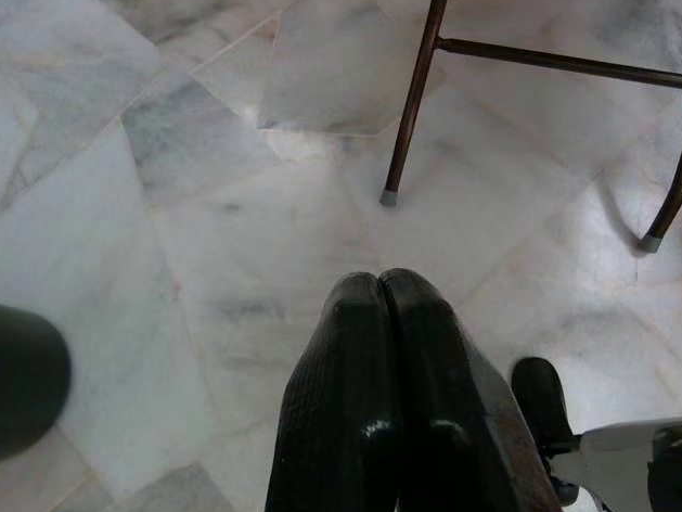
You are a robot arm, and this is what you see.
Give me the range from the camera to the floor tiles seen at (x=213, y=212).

0.723 metres.

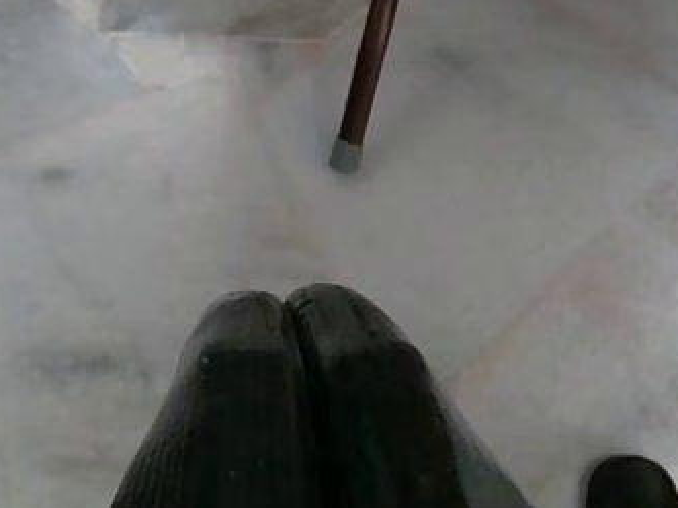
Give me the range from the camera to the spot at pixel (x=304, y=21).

0.758 metres.

